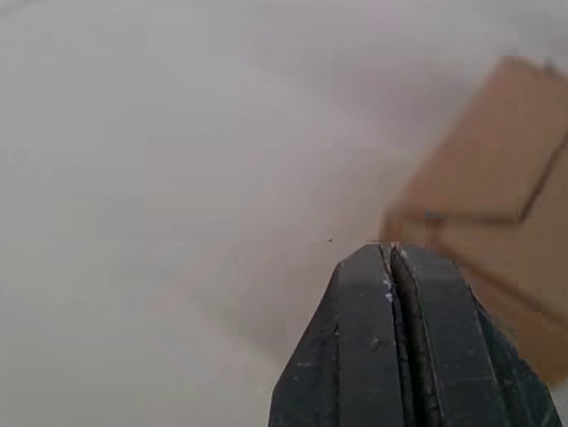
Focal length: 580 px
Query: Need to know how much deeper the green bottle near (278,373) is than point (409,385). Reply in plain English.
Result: I can't spot any green bottle.
Query: Locate the box and estimate the distance from the camera (mm).
Result: (529,212), 152 mm
